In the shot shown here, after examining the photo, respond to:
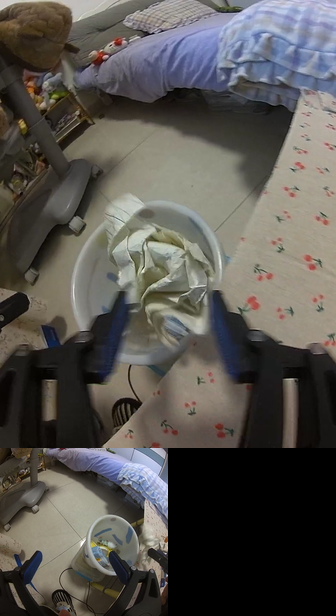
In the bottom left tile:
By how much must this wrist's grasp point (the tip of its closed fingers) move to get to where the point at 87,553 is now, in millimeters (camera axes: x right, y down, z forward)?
(25, 22, 60)

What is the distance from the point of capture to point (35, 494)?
1.740 feet

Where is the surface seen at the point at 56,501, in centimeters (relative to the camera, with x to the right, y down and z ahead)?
(-23.9, -26.9, 64.0)

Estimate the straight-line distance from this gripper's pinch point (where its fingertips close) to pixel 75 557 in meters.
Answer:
0.244

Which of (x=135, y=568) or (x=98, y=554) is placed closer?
(x=135, y=568)

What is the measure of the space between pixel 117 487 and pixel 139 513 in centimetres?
39.1

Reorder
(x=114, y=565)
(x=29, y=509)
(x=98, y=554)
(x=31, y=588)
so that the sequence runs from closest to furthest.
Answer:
1. (x=114, y=565)
2. (x=98, y=554)
3. (x=31, y=588)
4. (x=29, y=509)

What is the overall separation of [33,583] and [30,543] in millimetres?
275

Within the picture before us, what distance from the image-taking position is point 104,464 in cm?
47.7

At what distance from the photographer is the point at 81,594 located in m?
0.376

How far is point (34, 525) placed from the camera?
519 mm

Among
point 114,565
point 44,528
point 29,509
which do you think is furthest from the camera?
point 29,509

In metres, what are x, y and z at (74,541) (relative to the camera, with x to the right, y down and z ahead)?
(-0.062, 0.064, 0.515)

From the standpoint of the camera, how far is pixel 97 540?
1.070 ft

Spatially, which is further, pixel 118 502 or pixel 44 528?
pixel 118 502

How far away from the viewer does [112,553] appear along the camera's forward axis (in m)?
0.104

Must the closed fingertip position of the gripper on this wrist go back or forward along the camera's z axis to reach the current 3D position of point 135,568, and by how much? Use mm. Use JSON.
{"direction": "back", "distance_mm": 63}

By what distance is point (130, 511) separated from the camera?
0.726 metres

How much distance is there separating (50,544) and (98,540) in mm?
319

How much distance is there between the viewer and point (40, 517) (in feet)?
1.822

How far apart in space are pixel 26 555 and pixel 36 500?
1.455 ft

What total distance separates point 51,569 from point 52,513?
416 mm

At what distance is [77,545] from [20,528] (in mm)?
479

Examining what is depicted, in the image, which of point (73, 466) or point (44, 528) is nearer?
point (44, 528)

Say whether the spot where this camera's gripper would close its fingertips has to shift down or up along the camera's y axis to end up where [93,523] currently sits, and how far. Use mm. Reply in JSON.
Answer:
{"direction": "up", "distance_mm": 53}

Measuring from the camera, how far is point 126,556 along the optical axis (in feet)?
0.865

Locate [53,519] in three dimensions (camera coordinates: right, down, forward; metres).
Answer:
(-0.229, -0.093, 0.561)
